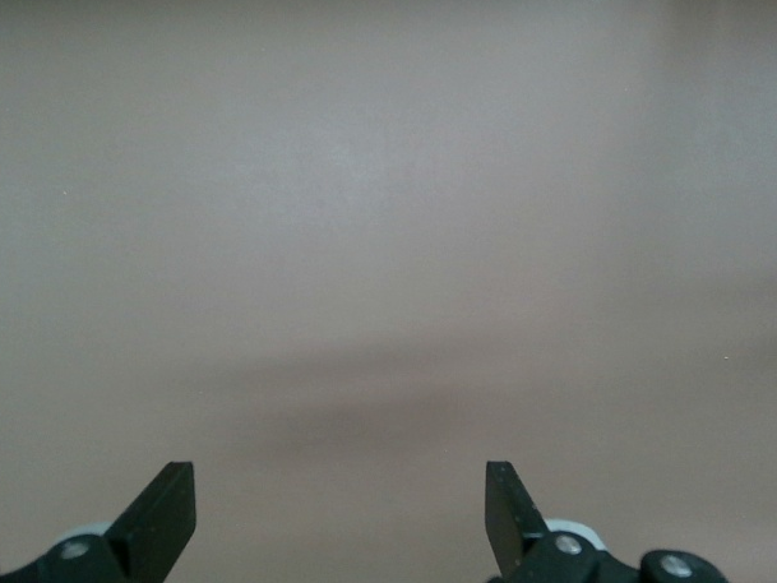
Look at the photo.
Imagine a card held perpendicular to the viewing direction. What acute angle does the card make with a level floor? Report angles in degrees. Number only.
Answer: 8
